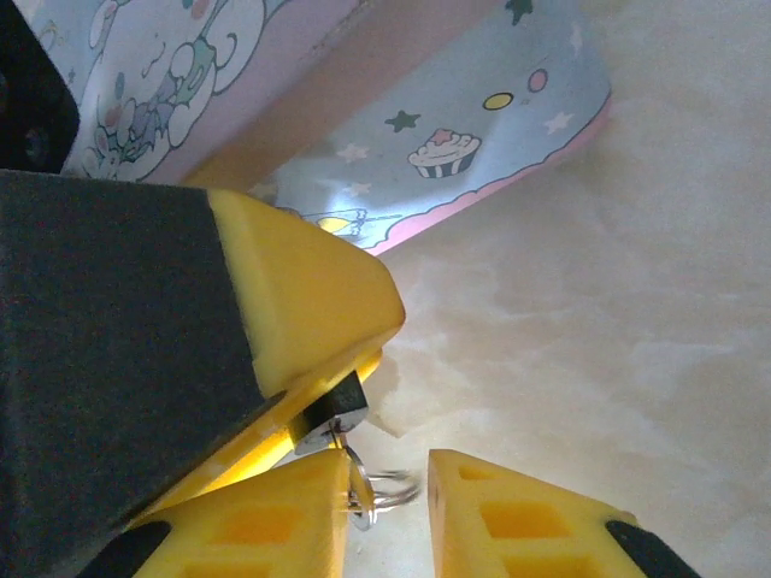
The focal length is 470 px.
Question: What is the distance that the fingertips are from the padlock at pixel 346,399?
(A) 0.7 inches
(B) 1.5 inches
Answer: (A) 0.7 inches

